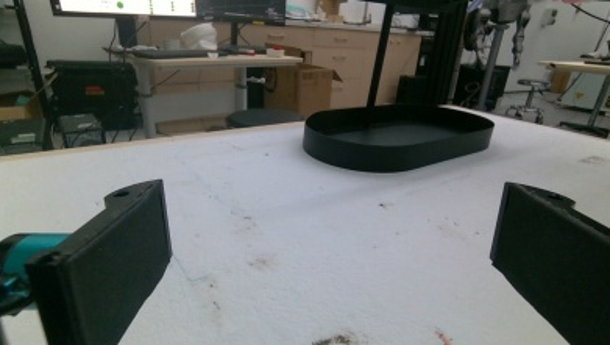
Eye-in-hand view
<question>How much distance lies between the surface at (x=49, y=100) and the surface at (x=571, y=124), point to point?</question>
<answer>Around 441.6 cm.</answer>
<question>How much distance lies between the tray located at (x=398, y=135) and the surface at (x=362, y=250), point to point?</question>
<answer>Around 30.7 cm.</answer>
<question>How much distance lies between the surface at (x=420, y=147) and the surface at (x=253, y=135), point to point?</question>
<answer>Around 21.3 cm.</answer>
